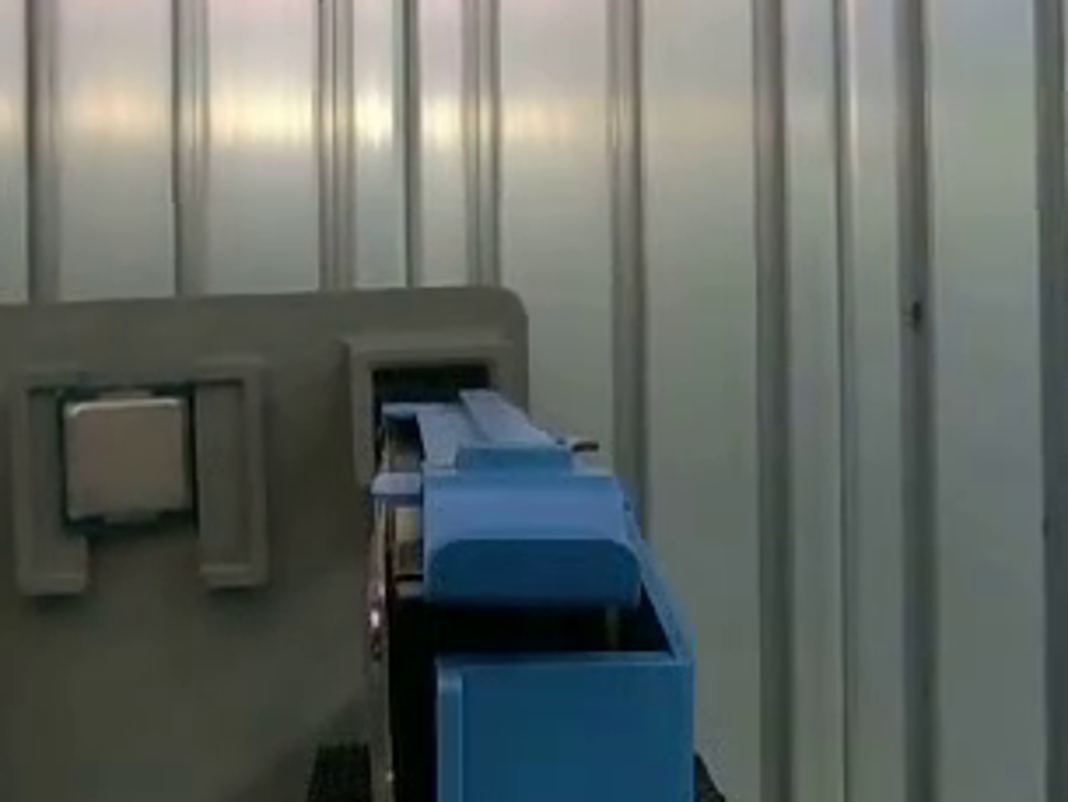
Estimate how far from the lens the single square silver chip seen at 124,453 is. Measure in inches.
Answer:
About 14.2 inches.
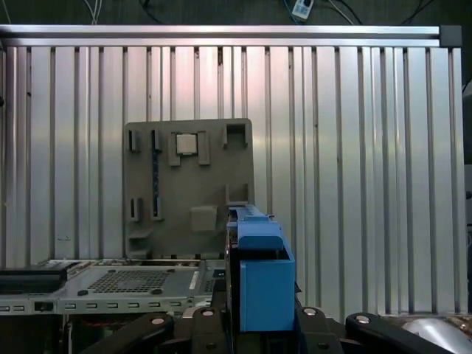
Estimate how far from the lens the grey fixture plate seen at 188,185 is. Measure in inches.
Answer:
About 18.8 inches.
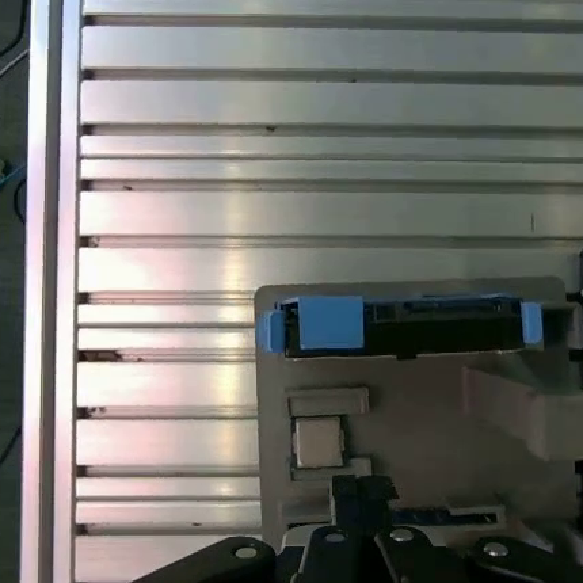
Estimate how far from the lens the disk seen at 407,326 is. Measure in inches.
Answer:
About 8.8 inches.
